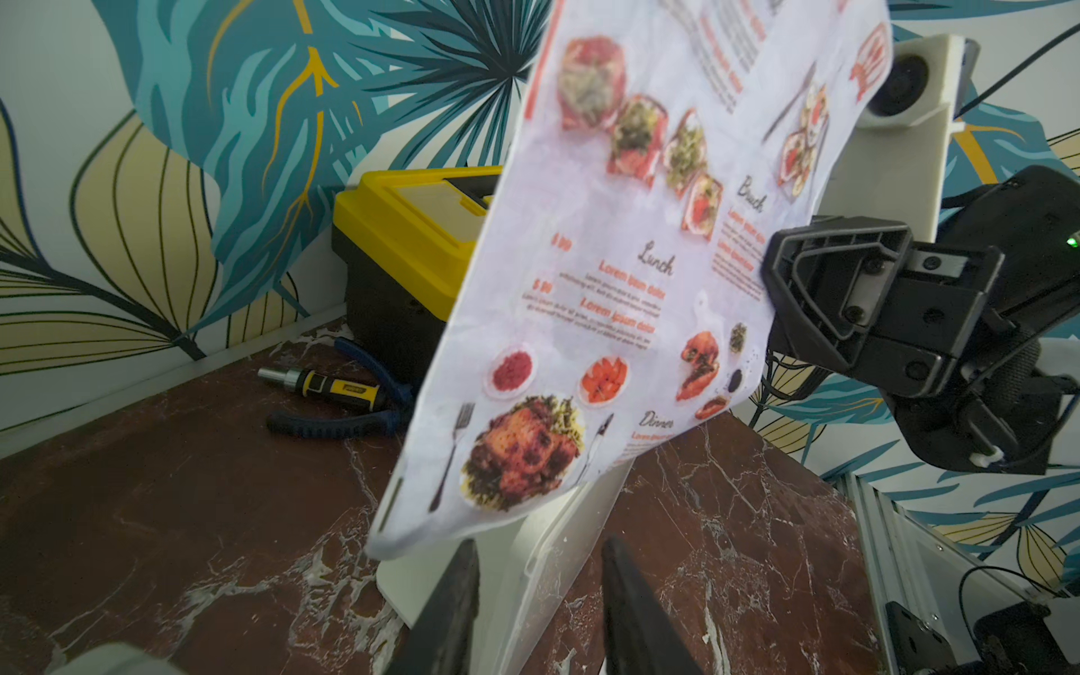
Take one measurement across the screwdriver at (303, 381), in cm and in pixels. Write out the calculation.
Real span ≈ 12.2 cm
Endpoints: (257, 371), (386, 401)
Apparent span = √((386 − 257)² + (401 − 371)²) = 132 px
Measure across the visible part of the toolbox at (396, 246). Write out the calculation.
Real span ≈ 19.7 cm
Endpoints: (361, 346), (424, 170)
Apparent span = √((424 − 361)² + (346 − 170)²) = 187 px
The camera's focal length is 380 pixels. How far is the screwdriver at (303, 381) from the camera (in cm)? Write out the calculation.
Distance from the camera = focal length × real span ÷ apparent span = 380 × 12.2 ÷ 132 = 35.1 cm
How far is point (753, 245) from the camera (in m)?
0.139
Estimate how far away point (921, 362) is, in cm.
16.1
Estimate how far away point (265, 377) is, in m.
0.363
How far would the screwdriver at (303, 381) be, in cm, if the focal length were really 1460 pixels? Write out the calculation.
Distance from the camera = focal length × real span ÷ apparent span = 1460 × 12.2 ÷ 132 = 134.9 cm
